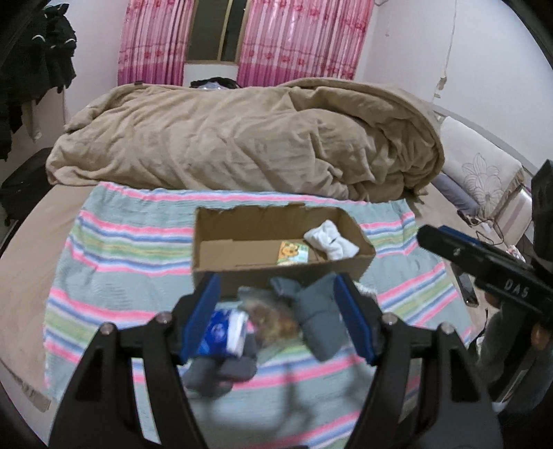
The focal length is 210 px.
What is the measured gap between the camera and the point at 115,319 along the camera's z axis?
20.6cm

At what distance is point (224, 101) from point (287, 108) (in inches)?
7.72

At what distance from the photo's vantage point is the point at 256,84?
7.273ft

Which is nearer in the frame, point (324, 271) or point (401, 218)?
point (324, 271)

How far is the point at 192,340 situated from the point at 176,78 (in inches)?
110.79

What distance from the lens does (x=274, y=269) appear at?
0.790ft

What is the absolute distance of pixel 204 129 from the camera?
471mm

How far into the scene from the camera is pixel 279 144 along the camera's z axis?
44.1 centimetres

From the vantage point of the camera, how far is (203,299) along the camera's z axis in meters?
0.091

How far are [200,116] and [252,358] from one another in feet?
1.923

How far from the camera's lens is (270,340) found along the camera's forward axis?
0.214 meters

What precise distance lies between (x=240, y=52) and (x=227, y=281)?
283.7 cm

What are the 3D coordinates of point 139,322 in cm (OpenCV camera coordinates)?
(-16.6, 12.2, 20.1)

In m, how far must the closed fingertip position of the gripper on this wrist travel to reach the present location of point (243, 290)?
0.119

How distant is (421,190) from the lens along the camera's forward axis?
2.298 feet

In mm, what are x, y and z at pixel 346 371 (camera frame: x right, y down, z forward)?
(91, 189, 211)

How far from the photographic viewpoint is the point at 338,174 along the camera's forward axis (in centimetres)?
49.8

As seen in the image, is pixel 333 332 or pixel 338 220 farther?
pixel 338 220

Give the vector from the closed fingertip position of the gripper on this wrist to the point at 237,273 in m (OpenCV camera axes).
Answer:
(-0.041, 0.021, 0.101)

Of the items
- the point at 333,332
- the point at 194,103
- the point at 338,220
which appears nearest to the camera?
the point at 333,332

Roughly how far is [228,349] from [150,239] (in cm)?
24.8

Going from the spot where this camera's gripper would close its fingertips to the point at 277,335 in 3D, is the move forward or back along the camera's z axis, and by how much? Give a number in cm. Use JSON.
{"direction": "forward", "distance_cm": 8.9}

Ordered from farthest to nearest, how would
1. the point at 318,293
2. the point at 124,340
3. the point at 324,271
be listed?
the point at 324,271 → the point at 318,293 → the point at 124,340

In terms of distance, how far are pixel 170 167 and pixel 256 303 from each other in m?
0.358

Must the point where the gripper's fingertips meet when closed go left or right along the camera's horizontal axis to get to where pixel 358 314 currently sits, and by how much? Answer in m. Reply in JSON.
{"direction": "right", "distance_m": 0.037}

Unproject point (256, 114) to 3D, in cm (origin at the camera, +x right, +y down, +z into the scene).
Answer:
(-4.9, -29.5, 51.6)

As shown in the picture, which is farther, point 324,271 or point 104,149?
point 104,149
